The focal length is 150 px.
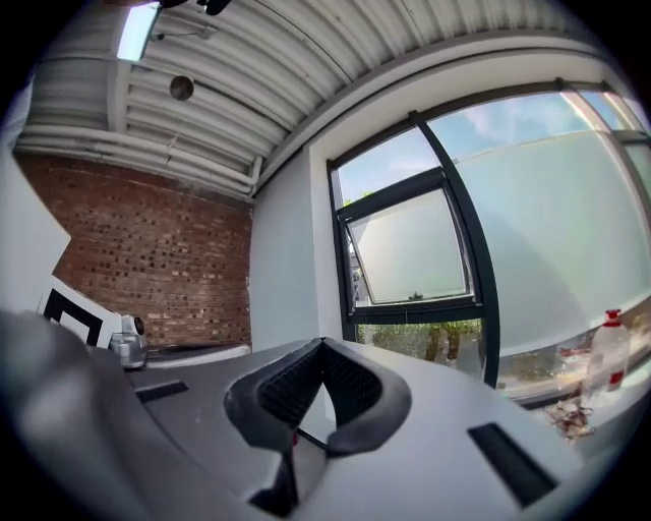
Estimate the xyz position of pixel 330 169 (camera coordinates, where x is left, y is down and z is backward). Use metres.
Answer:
(-0.060, -0.960, -1.436)

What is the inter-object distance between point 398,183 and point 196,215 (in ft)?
6.601

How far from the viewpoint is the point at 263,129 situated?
1266 millimetres

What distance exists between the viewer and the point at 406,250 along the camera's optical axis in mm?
1113

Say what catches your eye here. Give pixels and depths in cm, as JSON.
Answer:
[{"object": "screen", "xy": [413, 248], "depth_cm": 107.7}]

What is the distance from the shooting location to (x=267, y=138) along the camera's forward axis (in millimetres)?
1396

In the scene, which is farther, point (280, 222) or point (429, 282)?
point (280, 222)

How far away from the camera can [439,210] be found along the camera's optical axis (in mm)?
900

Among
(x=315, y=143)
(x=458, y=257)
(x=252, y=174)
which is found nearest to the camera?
(x=458, y=257)

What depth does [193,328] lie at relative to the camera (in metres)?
1.193

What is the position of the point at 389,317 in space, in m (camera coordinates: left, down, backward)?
(-0.421, 0.357, -0.925)

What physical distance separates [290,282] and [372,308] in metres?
0.649

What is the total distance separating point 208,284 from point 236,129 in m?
1.677

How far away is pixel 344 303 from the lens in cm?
113.5

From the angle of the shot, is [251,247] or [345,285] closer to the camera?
[345,285]

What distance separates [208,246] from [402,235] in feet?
6.303

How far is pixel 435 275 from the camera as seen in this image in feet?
3.340

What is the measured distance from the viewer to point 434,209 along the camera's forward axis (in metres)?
0.918
